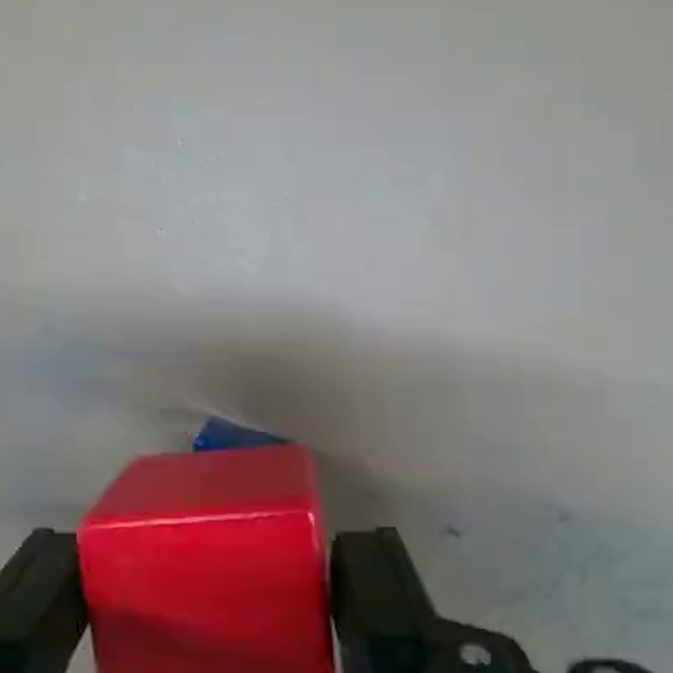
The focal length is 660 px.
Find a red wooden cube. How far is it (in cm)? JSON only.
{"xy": [203, 549], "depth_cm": 12.4}
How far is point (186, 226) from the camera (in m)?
0.234
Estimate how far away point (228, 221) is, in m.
0.233
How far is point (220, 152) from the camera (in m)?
0.232
